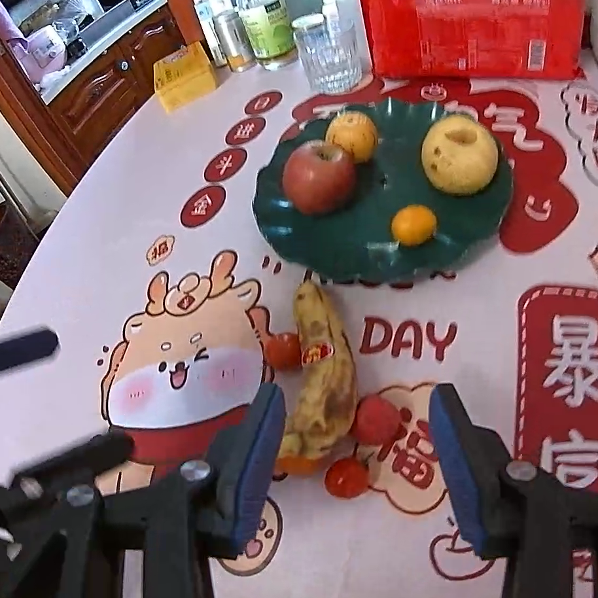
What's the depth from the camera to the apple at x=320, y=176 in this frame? 32.3 centimetres.
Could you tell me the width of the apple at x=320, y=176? I'd estimate 6.4 centimetres.
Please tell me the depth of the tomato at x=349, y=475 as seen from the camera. Looks like 22.7 centimetres.
